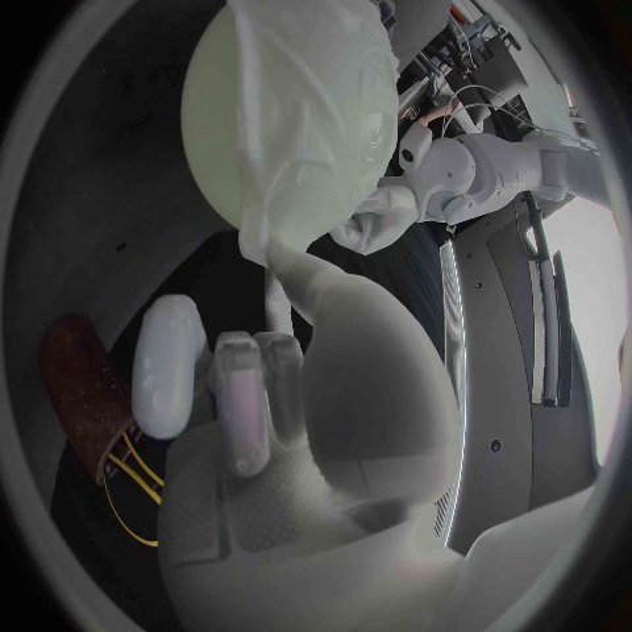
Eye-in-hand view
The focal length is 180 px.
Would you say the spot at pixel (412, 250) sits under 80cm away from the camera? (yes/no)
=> No
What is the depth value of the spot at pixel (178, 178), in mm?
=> ~134mm
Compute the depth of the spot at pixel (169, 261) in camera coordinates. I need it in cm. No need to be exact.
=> ~20cm
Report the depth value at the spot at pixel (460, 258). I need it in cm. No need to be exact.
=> ~186cm
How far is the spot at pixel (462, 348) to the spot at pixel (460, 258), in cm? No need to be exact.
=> ~118cm
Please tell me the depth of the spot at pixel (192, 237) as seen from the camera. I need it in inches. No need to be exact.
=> ~9in
